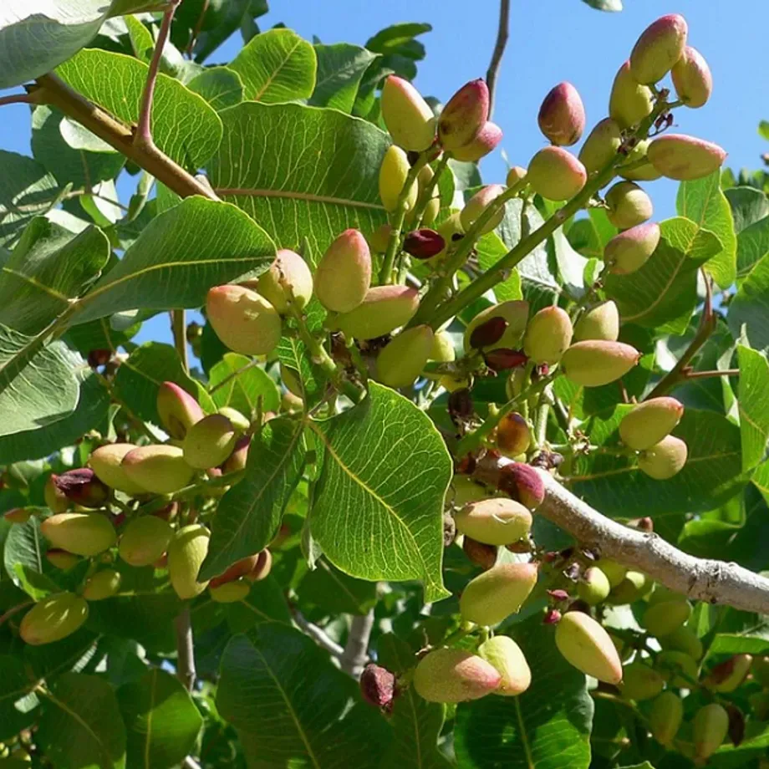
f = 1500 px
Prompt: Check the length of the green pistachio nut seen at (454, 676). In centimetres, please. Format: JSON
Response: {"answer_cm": 2}

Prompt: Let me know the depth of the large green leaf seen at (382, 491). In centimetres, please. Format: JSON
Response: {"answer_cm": 35}

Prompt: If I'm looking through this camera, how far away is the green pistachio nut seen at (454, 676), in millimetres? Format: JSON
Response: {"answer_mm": 364}

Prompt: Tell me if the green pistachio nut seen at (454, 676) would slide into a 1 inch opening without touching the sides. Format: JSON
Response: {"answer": true}

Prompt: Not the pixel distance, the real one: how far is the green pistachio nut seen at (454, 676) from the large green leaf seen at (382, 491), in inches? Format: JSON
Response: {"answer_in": 2}

